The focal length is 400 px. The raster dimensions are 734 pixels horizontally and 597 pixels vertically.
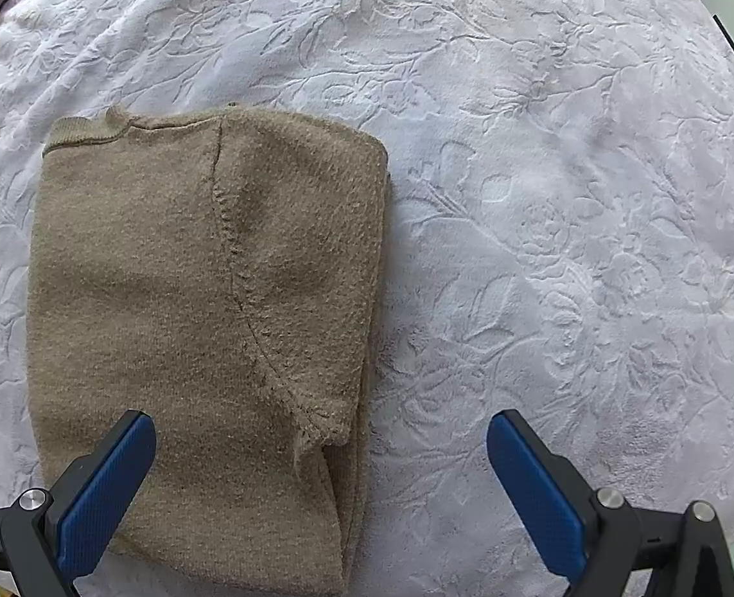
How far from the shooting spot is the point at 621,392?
0.21 m

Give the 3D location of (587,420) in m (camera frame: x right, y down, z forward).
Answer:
(0.138, 0.073, 0.208)

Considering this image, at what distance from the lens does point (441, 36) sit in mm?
236

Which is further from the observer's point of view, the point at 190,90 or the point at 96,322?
the point at 190,90

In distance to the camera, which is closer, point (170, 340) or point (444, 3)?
point (170, 340)

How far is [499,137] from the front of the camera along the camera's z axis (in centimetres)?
23.1

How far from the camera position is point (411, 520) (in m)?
0.20

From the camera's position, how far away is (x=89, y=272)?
7.09 inches

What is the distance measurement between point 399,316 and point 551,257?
10.2cm

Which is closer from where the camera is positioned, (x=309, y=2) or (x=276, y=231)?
(x=276, y=231)

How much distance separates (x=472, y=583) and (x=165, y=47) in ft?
1.41

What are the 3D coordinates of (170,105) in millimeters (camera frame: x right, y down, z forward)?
(-130, -133, 222)

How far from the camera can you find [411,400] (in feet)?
0.68

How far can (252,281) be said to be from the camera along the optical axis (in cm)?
18.3

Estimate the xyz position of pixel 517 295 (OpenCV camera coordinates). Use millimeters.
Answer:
(87, -2, 216)

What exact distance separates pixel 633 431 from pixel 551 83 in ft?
0.81

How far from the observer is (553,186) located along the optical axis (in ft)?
0.75

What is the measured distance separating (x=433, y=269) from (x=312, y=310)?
0.07 m

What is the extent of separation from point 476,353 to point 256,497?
138mm

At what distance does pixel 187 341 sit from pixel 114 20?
31.9 centimetres

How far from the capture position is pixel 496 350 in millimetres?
212
